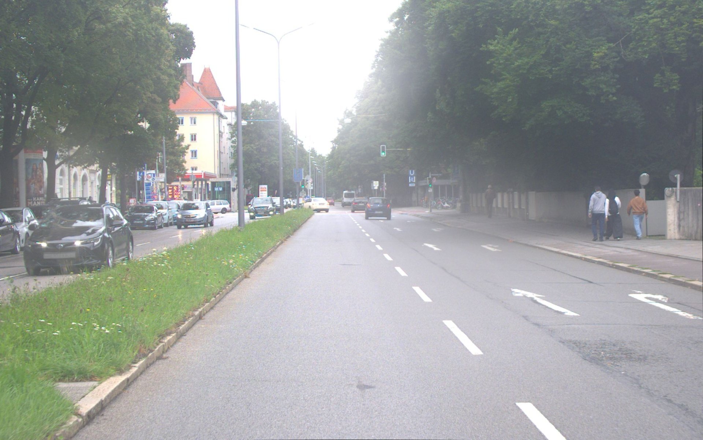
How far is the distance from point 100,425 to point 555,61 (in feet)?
114

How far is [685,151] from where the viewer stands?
147 ft

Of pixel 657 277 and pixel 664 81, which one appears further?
pixel 664 81

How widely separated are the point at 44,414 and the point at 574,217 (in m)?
50.4

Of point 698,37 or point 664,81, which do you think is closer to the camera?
point 698,37

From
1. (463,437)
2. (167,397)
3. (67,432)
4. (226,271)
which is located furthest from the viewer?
(226,271)

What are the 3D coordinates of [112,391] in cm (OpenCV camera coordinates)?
(-174, 128, 923)

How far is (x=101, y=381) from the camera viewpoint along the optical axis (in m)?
9.60

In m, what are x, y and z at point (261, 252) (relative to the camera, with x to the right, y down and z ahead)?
(-1.88, 0.80, 27.15)

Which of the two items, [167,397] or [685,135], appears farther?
[685,135]

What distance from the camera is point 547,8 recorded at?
41.7 meters

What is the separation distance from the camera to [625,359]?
11.8m

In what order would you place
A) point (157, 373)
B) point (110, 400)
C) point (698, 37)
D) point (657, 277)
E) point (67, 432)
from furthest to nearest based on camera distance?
point (698, 37) > point (657, 277) > point (157, 373) > point (110, 400) > point (67, 432)

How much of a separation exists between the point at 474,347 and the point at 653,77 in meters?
32.6

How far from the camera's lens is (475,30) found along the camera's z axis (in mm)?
44538

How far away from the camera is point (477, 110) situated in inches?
2296

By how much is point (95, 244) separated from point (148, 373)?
16387 millimetres

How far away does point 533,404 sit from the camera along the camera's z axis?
30.5 ft

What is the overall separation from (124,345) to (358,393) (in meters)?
2.01

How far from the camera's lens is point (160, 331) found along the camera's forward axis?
1168 centimetres

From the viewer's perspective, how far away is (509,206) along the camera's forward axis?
78770 millimetres

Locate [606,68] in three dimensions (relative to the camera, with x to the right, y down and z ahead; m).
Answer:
(8.23, -4.66, 40.17)

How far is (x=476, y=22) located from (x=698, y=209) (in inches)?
430
